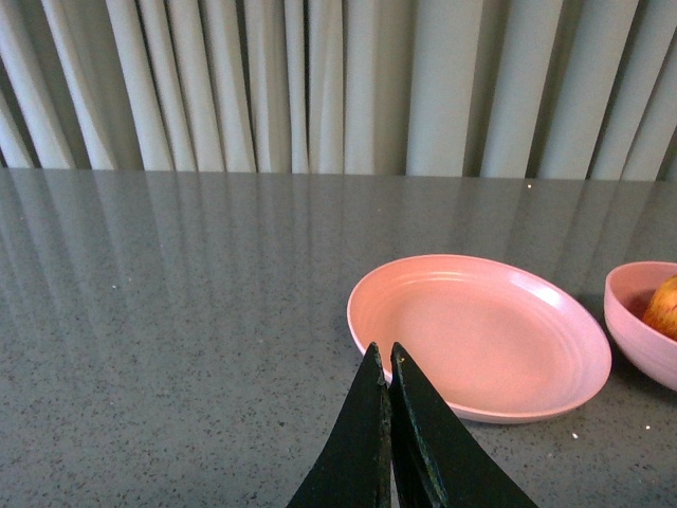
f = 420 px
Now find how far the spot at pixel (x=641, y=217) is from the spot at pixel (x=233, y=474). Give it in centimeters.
62.2 centimeters or so.
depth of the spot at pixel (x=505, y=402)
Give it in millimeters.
Approximately 286 millimeters.
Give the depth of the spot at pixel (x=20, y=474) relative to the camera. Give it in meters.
About 0.238 meters.
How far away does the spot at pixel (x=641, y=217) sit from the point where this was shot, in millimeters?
It's about 585 millimeters away.
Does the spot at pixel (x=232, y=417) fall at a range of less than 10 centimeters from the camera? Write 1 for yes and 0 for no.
0
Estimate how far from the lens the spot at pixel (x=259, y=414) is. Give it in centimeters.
27.7 centimeters, roughly.
